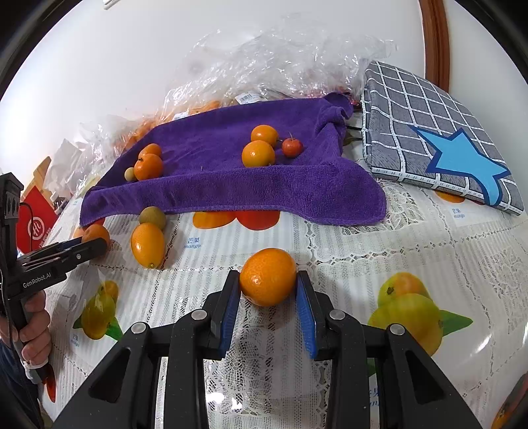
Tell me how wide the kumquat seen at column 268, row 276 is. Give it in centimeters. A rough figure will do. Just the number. 3
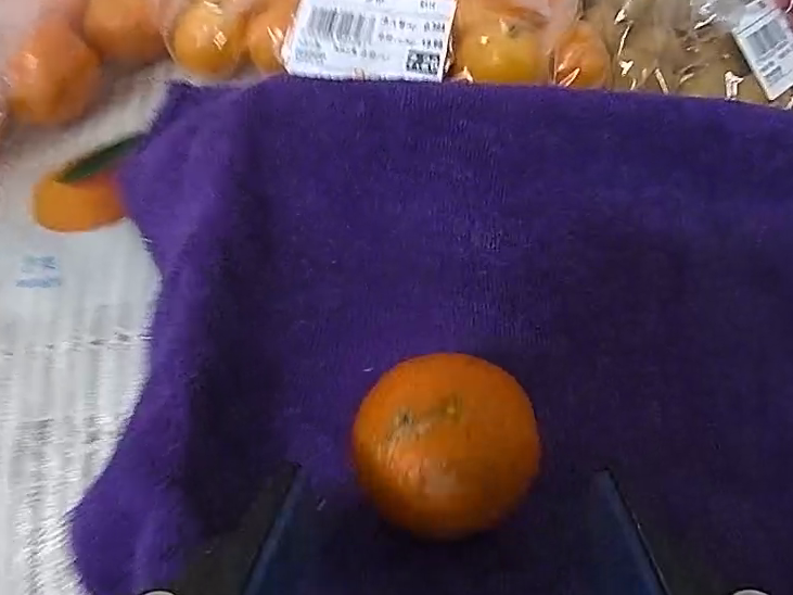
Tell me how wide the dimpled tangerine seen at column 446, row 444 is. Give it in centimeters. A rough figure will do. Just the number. 4
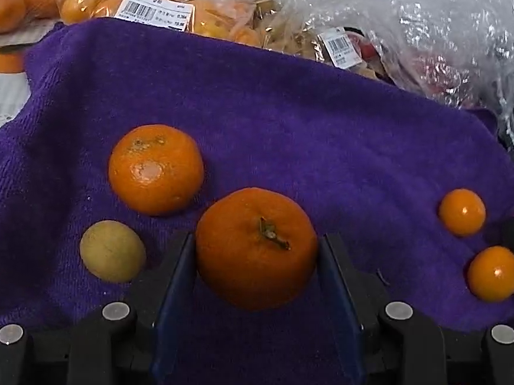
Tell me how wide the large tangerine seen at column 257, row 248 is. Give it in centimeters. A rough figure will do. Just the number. 4
